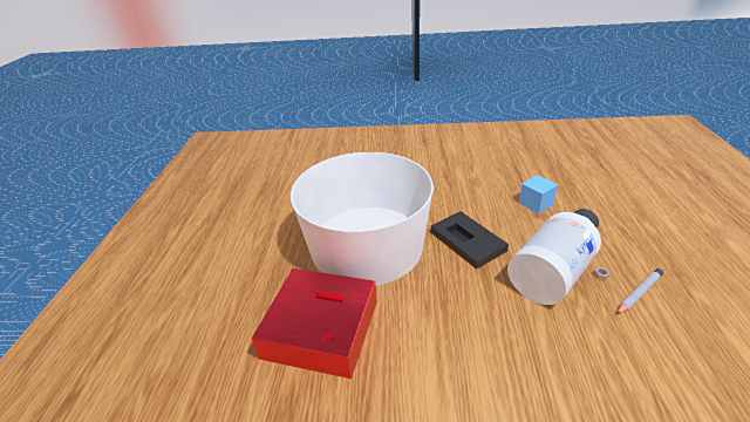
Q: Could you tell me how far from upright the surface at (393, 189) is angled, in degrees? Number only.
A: 7
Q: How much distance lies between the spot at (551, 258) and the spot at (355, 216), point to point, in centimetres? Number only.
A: 25.4
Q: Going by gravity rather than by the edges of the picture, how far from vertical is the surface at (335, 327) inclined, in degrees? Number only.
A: 90
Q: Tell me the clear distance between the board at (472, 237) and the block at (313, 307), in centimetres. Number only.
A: 11.9
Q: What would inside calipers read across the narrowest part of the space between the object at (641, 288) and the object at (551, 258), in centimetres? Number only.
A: 4.5
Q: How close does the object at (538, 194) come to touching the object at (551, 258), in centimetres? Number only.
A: 5.0
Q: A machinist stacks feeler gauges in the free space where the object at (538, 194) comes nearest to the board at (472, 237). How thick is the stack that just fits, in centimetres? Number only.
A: 8.6
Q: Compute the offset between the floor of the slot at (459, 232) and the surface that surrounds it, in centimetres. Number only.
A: 1.1
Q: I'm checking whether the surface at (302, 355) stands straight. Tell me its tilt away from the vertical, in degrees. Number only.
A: 0
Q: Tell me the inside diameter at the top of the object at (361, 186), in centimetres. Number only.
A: 15.7
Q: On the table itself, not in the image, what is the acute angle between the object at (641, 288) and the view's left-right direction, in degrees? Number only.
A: 38
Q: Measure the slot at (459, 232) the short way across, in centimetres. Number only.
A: 1.8
